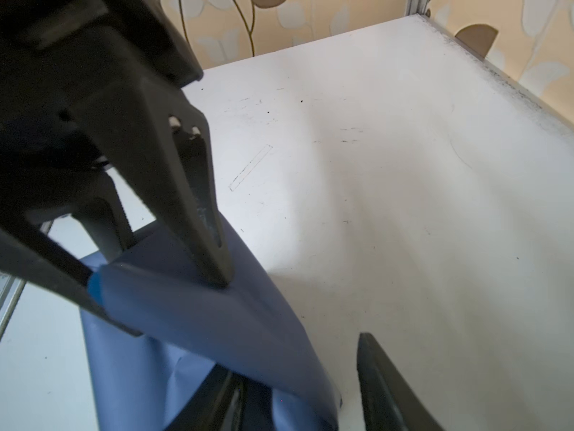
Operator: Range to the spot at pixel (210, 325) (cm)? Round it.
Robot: around 8cm
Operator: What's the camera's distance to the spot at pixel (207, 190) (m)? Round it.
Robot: around 0.12m
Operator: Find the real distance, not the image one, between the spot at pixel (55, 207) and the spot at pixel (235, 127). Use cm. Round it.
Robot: around 33cm
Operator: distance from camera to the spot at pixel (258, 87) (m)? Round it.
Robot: around 0.46m
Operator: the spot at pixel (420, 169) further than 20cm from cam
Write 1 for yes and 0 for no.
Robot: 1
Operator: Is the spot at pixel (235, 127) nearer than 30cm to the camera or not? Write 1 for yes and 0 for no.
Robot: 0
